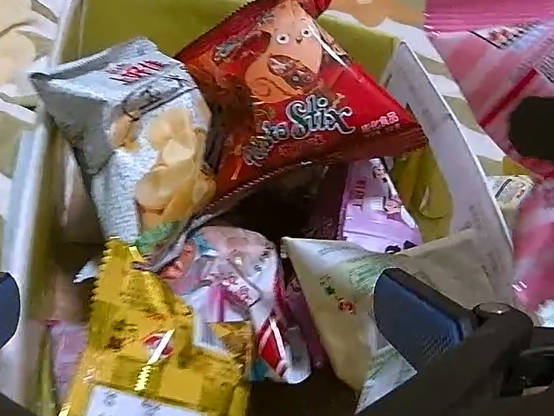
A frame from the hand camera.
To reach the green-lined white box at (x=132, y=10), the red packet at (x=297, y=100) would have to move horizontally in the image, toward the left.
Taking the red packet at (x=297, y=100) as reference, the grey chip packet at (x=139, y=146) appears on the left side in the photo.
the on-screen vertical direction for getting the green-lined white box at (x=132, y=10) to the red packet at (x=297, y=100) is down
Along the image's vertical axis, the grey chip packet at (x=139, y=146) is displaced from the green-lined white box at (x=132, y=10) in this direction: down.
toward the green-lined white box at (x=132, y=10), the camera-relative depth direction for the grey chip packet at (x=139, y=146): farther
